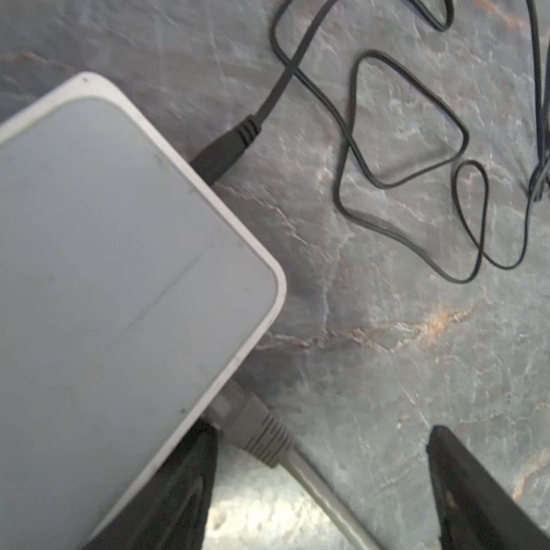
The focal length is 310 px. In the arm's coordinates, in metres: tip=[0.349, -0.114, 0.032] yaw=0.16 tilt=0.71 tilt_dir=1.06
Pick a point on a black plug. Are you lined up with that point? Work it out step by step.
Black plug: at (225, 150)
Where the gripper would land if lowered straight down: (290, 430)
Gap right in the image ≈ -0.024 m
Gap up in the image ≈ 0.089 m
Image right, in the arm's axes = (cos(yaw), sin(yaw)) = (cos(0.16), sin(0.16)) = (0.987, 0.159)
Image up, in the arm's axes = (-sin(yaw), cos(yaw)) = (-0.159, 0.987)
Move = gap right · image right + gap up · image up = -0.024 · (0.987, 0.159) + 0.089 · (-0.159, 0.987) = (-0.038, 0.084) m
Target = tip + move = (0.349, -0.114) + (-0.038, 0.084) = (0.311, -0.030) m
Distance to move = √((-0.038)² + 0.084²) = 0.092 m
Lined up (within 0.02 m)? 0.092 ≥ 0.02, so no
